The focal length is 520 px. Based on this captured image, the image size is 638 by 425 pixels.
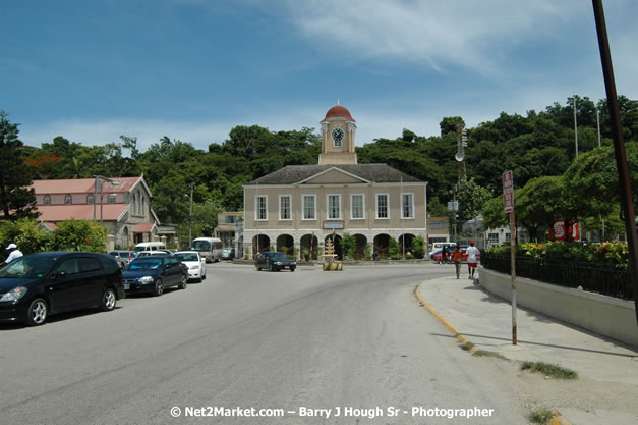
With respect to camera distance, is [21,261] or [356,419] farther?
[21,261]

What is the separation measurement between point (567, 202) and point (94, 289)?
15.1 metres

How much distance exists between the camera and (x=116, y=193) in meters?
58.2

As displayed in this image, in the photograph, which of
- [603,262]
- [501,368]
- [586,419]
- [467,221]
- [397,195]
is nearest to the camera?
[586,419]

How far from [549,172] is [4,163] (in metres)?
62.5

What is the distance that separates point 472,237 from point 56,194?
49385 millimetres

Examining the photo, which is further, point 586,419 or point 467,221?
point 467,221

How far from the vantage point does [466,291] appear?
19547 mm

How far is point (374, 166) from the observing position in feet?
174

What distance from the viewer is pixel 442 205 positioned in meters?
71.2

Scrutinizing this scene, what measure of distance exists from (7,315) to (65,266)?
2055 millimetres

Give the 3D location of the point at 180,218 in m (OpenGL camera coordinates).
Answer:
(-20.08, -0.89, -75.00)

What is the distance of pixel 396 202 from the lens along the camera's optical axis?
49.5 metres

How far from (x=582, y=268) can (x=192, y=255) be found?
65.9 ft

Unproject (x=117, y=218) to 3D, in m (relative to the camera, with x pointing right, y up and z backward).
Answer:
(-21.39, -0.65, -54.88)

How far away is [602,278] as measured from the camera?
10008 millimetres

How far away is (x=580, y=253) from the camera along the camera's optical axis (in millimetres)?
11758

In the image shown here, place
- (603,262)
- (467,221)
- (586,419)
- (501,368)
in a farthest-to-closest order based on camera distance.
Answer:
(467,221), (603,262), (501,368), (586,419)

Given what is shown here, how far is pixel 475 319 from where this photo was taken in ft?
42.1

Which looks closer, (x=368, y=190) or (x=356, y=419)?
(x=356, y=419)

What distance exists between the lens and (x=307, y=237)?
169 ft

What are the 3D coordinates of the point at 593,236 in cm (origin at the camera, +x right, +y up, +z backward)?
(3037, -270, -5712)

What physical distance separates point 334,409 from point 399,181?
44.5 metres
